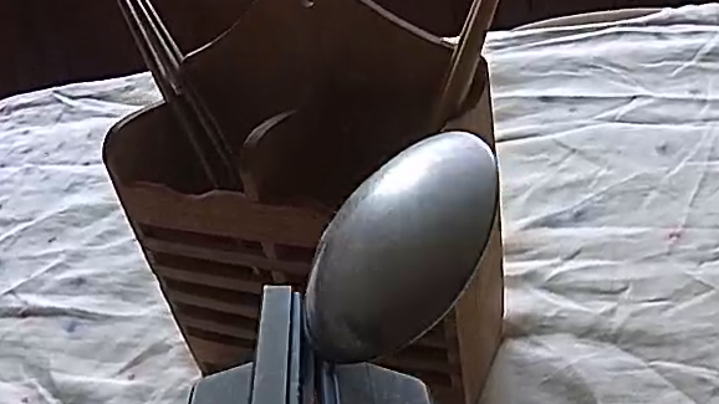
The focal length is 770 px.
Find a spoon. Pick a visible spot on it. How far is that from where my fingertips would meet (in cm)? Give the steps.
Where the fingertips would meet: pixel (303, 321), depth ≈ 12.9 cm
Spoon: pixel (402, 246), depth ≈ 10.0 cm
Ahead = object depth - fingertip depth = 10.0 - 12.9 = -2.9 cm
Right of the fingertips ≈ 1.3 cm
Down from the fingertips ≈ -1.8 cm
Total distance = sqrt(ahead^2 + right^2 + down^2) = sqrt((-2.9)^2 + 1.3^2 + (-1.8)^2) = 3.7 cm
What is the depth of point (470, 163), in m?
0.107
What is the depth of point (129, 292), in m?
0.438
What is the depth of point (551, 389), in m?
0.308
